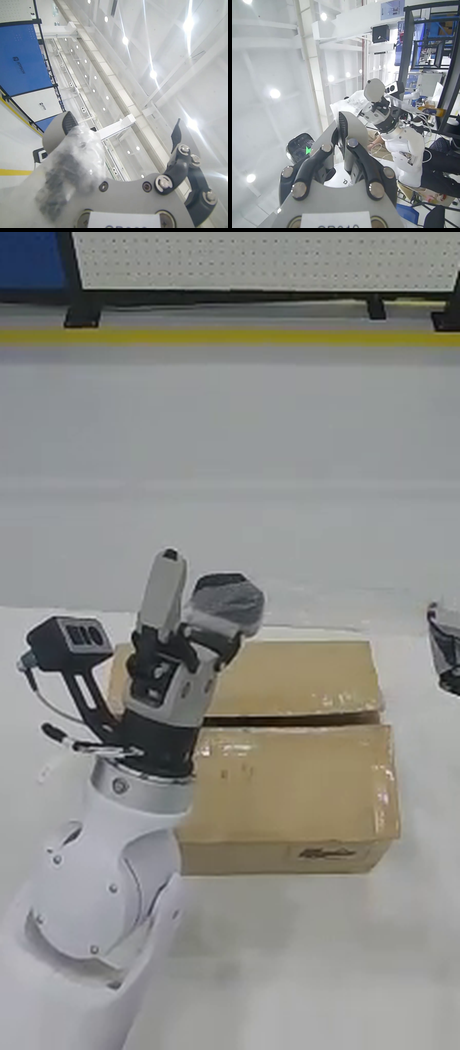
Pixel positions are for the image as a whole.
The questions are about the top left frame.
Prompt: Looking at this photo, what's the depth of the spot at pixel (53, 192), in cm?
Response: 6.9

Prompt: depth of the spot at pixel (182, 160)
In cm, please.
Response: 6.9

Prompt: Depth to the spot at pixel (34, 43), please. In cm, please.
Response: 180.8

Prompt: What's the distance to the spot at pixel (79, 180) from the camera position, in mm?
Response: 67

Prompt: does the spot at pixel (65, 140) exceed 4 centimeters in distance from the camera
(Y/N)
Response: Y

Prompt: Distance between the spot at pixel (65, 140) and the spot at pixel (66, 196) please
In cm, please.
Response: 3.8

